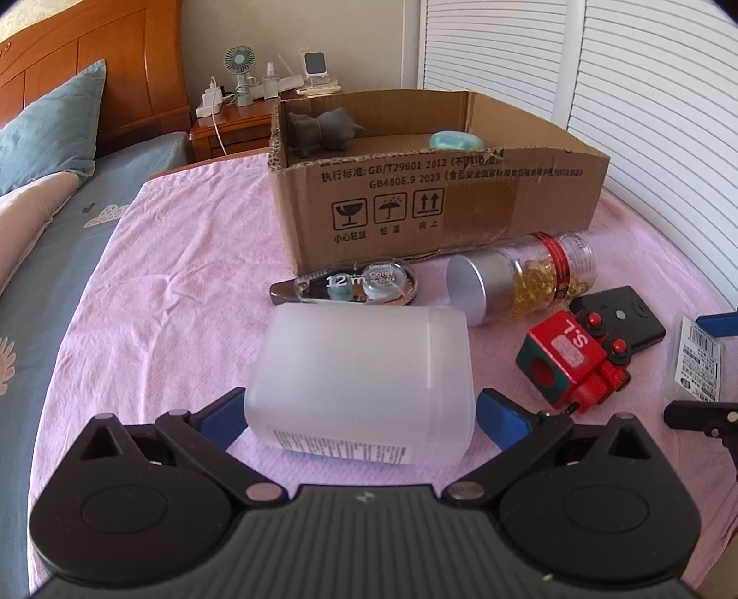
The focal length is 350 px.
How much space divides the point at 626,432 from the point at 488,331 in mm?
117

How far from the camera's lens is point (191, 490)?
0.056 m

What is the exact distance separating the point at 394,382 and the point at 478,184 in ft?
0.472

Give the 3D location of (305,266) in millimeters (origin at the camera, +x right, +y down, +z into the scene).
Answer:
(-37, -27, 210)

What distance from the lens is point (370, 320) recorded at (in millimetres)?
138

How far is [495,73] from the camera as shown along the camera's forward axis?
2.351 feet

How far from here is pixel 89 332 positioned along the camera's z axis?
0.618ft

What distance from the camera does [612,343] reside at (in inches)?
5.54

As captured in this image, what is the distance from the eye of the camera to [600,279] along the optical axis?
0.219 meters

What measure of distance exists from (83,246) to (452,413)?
603 mm

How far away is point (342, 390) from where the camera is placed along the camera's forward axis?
0.118m

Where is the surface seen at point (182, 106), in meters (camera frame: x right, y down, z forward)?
(-0.555, -0.620, 0.806)

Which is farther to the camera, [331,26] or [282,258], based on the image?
[331,26]

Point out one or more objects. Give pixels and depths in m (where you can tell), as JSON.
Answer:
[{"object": "pink cloth", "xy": [184, 295], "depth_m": 0.213}, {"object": "labelled clear case", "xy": [696, 362]}, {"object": "capsule bottle", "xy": [516, 284], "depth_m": 0.165}, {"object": "correction tape", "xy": [350, 286], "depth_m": 0.200}, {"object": "cardboard box", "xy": [433, 202], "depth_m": 0.200}, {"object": "white plastic jar", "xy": [364, 377], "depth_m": 0.120}]

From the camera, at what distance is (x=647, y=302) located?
20.1 cm

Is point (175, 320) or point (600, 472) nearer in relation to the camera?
point (600, 472)

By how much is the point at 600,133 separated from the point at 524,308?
556mm

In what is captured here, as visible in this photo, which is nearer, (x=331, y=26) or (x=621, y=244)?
(x=621, y=244)
